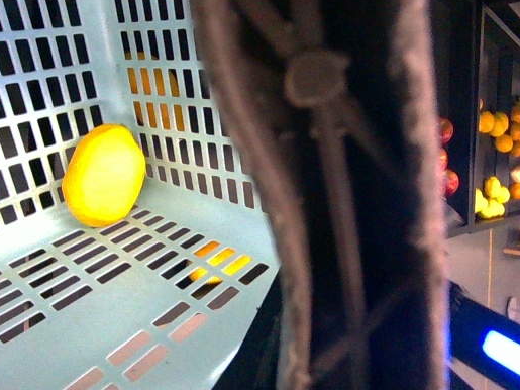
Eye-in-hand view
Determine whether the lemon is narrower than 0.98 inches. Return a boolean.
false
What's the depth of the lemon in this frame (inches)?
Estimated at 11.7 inches.
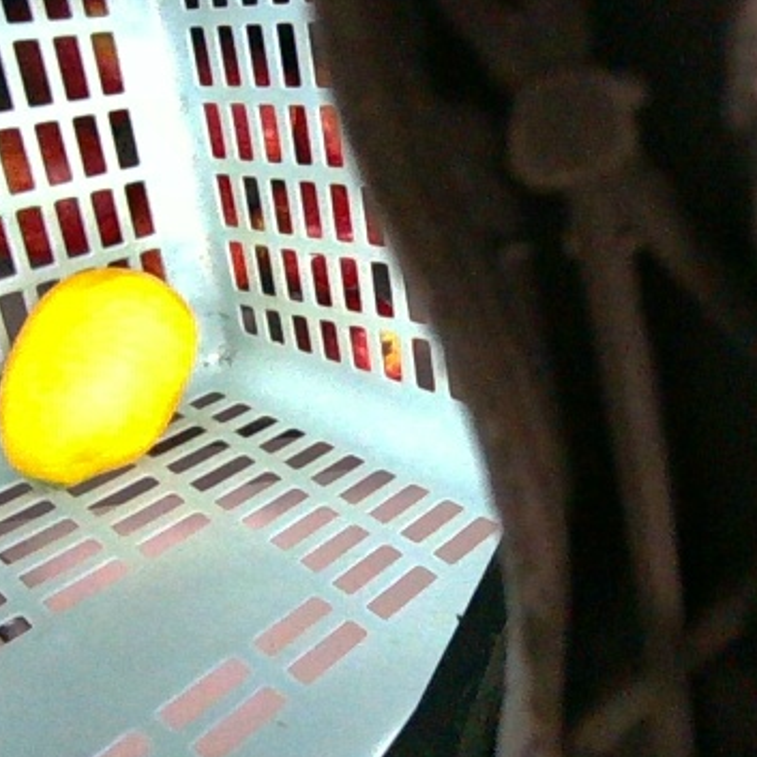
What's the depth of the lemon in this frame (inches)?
Estimated at 11.3 inches.
